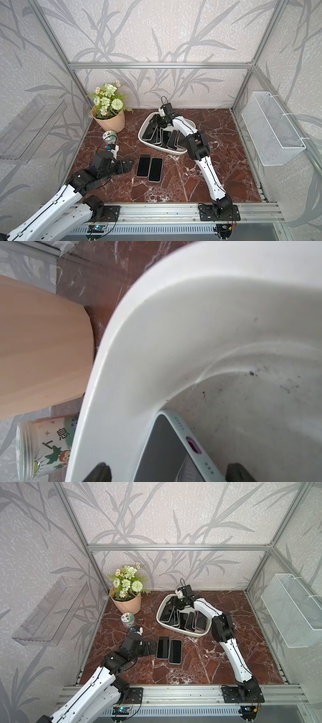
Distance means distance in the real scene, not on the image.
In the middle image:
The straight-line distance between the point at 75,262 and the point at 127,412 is 0.351 meters.
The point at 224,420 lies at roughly 0.124 meters from the camera.
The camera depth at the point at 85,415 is 0.101 meters.
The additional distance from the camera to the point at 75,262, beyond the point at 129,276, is 0.145 meters.
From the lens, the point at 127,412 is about 0.115 meters away.
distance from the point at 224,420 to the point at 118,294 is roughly 0.189 meters
